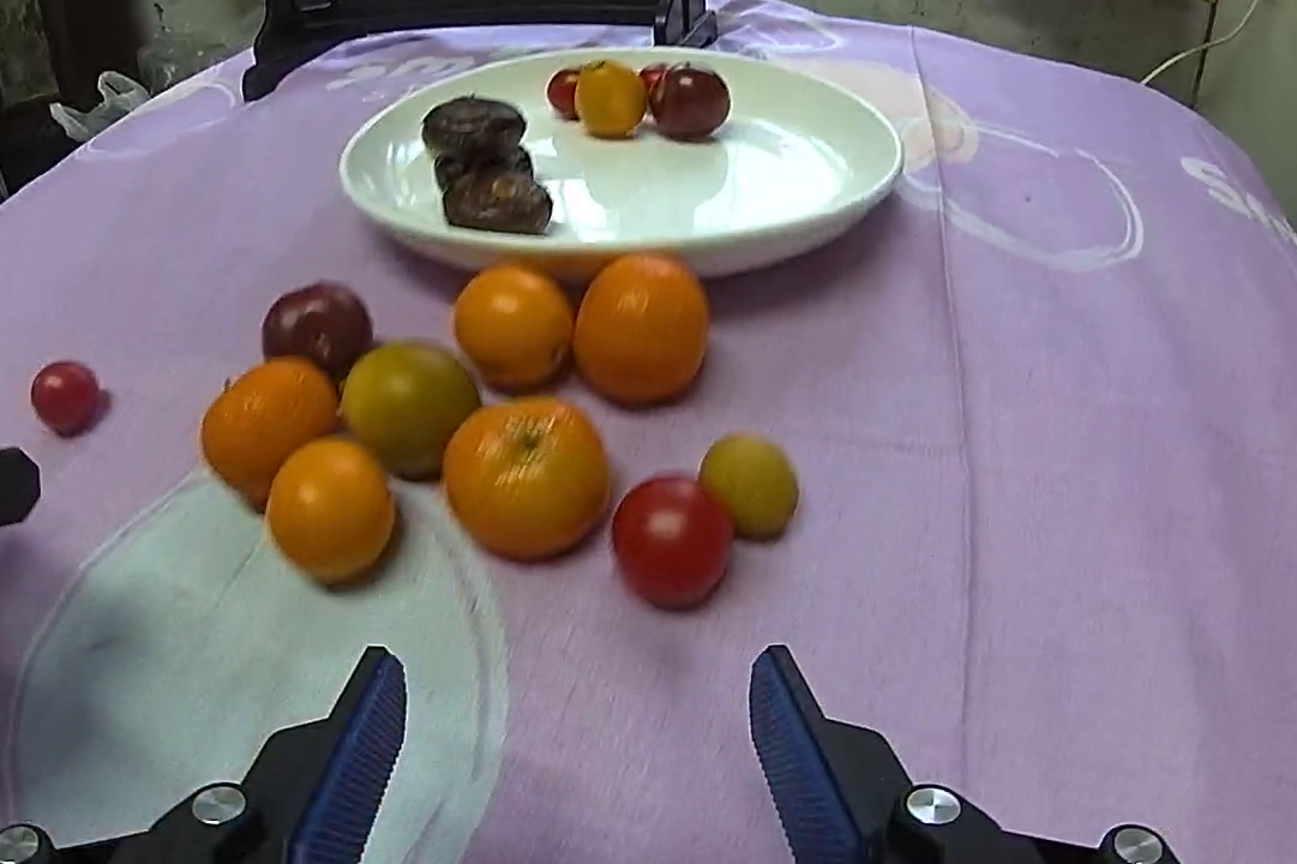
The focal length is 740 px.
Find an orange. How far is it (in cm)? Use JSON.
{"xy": [526, 472], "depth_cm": 17.9}
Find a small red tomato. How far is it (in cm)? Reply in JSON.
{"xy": [672, 537], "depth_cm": 17.0}
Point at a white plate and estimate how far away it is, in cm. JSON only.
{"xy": [805, 157], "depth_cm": 32.3}
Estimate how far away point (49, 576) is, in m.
0.200
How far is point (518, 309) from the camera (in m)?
0.220
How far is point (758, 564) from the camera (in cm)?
18.9
